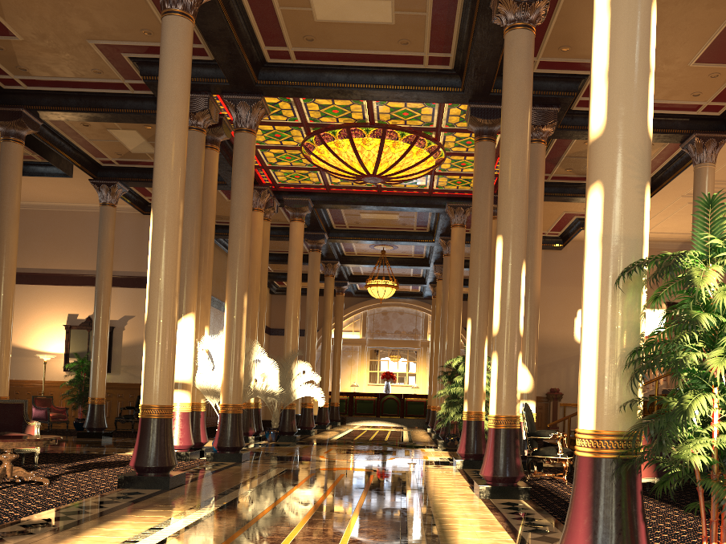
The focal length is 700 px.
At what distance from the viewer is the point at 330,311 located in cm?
2465

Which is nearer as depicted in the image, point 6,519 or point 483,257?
point 6,519

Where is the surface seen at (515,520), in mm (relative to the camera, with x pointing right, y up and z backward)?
(1404, -2218, -5946)

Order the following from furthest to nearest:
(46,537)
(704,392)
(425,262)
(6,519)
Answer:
(425,262)
(6,519)
(46,537)
(704,392)

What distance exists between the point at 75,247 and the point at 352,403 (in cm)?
1340

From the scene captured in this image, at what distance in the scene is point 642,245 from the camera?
3774 mm

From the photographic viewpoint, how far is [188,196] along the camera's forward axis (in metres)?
11.8

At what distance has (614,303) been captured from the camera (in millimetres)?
3693

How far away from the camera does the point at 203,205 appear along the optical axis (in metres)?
12.7

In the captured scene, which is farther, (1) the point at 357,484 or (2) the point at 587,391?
(1) the point at 357,484

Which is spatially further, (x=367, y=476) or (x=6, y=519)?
(x=367, y=476)

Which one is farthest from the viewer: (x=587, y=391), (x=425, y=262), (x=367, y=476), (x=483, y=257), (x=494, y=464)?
(x=425, y=262)

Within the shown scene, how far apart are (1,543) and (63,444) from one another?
980 centimetres

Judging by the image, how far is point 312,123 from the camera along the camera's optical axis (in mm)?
13726

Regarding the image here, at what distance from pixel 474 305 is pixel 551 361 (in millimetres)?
11312

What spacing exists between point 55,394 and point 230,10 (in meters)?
13.8

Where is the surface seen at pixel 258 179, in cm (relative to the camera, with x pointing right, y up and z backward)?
(-244, 211, -1710)

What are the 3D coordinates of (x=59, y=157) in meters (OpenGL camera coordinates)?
(-6.60, 2.40, -16.35)

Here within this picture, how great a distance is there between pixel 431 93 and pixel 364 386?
22725 millimetres

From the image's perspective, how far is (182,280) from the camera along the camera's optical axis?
11.6 meters

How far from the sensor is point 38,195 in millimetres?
20155

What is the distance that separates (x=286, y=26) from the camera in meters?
10.5

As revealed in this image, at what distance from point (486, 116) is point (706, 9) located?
3.49m
